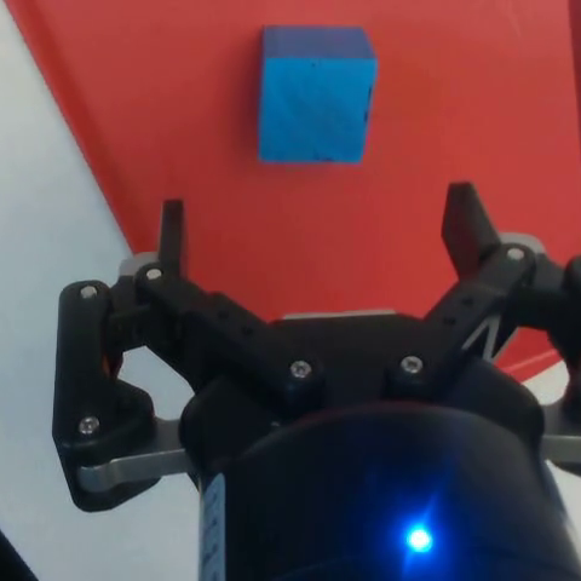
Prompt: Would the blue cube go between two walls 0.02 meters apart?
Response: No

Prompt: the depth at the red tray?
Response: 0.391 meters

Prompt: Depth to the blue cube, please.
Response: 0.324 meters

